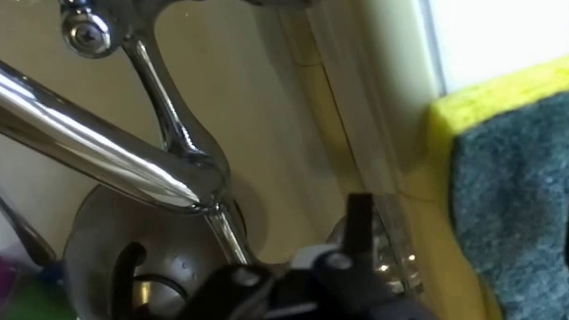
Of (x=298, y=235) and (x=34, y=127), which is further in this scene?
(x=298, y=235)

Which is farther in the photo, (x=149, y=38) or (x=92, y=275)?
(x=92, y=275)

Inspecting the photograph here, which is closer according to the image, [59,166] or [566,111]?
[566,111]

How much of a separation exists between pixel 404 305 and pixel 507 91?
3.40 inches

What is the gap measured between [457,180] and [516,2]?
2.07 inches

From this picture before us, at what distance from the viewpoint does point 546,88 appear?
0.154 metres

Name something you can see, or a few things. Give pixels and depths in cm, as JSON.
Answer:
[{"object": "sponge", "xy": [552, 178], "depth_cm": 16.1}, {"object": "windowsill", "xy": [500, 13], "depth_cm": 15.9}]

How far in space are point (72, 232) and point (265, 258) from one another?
0.208 m

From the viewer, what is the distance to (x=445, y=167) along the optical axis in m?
0.161

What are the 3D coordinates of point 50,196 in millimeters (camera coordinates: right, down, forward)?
(-243, 39, 661)

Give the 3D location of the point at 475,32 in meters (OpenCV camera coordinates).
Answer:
(0.054, -0.036, 0.161)

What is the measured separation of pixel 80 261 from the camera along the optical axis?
61.3 centimetres

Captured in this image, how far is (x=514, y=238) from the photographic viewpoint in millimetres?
171

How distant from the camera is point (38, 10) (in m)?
0.566

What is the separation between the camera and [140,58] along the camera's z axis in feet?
0.989

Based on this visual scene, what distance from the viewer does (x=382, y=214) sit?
0.355m

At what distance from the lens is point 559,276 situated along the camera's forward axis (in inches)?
7.07

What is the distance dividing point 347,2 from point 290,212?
0.510 metres
